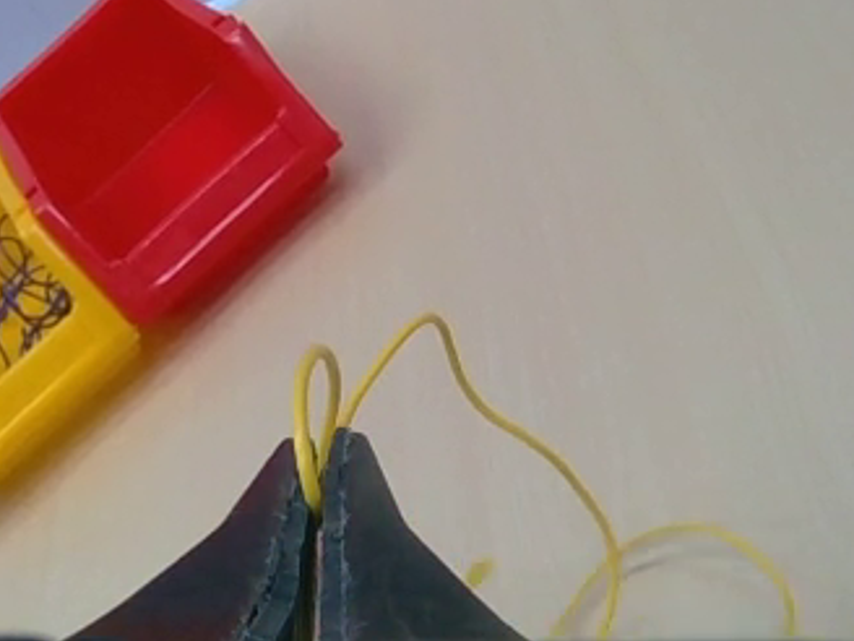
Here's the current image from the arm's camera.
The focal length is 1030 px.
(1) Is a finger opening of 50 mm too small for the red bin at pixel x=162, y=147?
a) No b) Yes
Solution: b)
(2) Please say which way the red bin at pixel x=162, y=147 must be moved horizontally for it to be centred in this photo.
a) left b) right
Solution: b)
